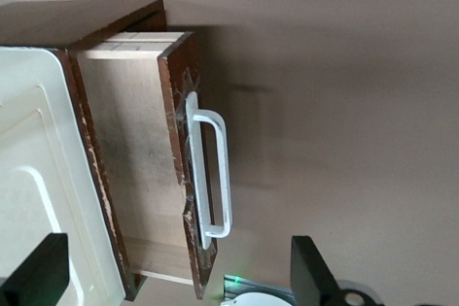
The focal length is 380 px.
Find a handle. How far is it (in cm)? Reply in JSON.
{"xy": [197, 116], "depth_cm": 38.7}
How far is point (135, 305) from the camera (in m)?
0.924
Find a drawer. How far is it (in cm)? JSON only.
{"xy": [139, 76], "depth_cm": 36.3}
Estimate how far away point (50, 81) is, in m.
0.348
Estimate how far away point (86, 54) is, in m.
0.367
